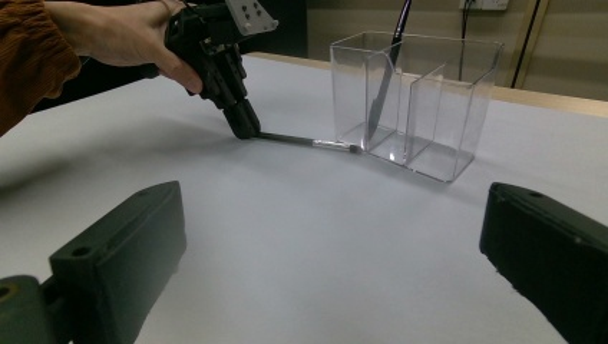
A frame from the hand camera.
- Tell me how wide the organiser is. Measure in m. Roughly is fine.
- 0.13 m
